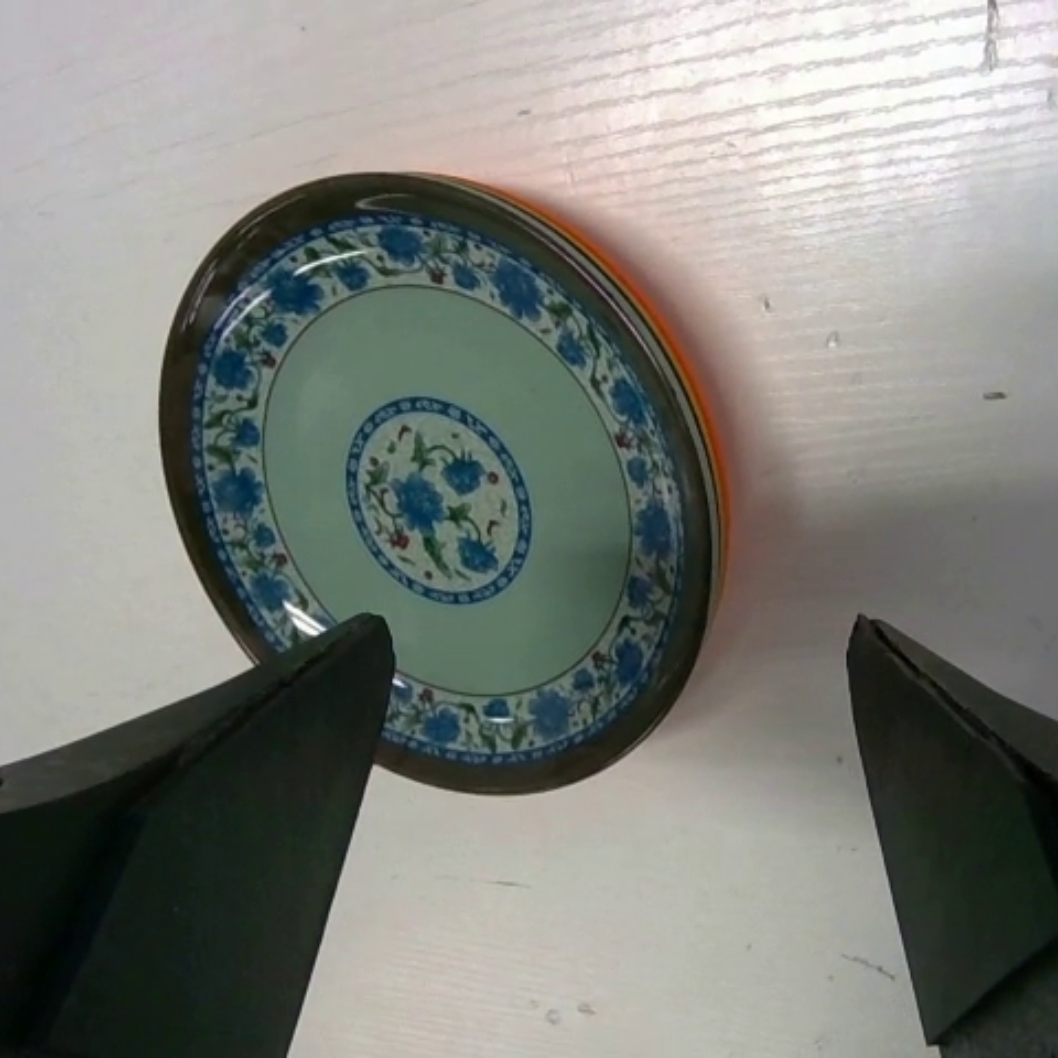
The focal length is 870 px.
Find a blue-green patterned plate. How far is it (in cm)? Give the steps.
Position in the image: (426, 430)
Endpoints: (214, 251), (669, 706)
Apparent size = √((669 - 214)² + (706 - 251)²) = 643 px
Actual size ≈ 14.9 cm
Depth = focal length · actual size / apparent size = 870 · 14.9 / 643 = 20.2 cm
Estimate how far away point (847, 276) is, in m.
0.177
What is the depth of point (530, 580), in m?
0.211
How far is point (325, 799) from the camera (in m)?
0.121
